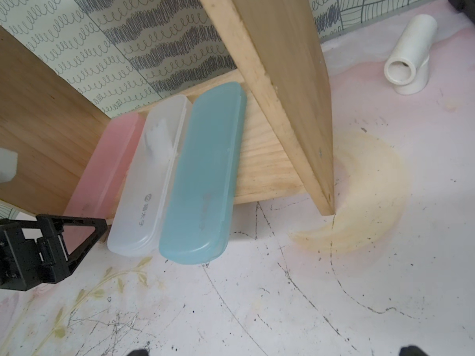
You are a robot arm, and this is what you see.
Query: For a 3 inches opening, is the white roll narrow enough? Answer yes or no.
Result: yes
